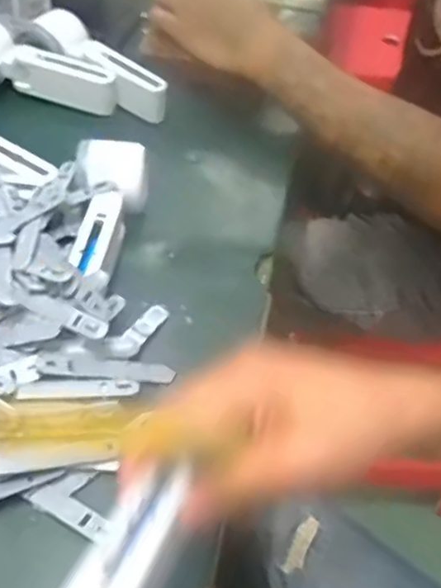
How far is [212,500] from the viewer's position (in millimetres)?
301

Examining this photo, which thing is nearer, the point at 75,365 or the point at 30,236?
the point at 75,365

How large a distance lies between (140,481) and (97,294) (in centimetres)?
18.1

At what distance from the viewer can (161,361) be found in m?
0.488

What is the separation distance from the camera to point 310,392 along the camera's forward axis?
1.034 feet

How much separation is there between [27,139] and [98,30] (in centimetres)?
13.5

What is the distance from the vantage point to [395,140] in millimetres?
582

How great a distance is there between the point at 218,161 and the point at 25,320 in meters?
0.278

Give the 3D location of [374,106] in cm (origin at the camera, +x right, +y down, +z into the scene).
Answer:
(13.6, -16.3, 59.0)

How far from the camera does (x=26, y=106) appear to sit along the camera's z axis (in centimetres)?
70.8

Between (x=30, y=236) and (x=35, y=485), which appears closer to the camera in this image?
(x=35, y=485)

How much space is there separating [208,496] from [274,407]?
2.03 inches

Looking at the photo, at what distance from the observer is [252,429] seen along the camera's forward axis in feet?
1.009

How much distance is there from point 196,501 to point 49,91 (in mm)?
508

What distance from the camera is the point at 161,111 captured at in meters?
0.678

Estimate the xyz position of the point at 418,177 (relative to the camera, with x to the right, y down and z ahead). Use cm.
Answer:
(17.4, -10.1, 58.3)

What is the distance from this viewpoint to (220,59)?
0.675m

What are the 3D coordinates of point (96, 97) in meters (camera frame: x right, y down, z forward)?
(-0.122, -0.194, 0.679)

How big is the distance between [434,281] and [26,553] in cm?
53.8

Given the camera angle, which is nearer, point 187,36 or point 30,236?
point 30,236

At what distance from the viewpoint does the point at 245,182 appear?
0.635 metres

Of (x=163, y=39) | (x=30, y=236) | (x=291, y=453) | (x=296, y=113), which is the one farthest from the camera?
(x=163, y=39)

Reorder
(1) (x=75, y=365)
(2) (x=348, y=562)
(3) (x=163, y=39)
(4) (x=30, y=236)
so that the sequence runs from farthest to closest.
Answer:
(3) (x=163, y=39) → (2) (x=348, y=562) → (4) (x=30, y=236) → (1) (x=75, y=365)
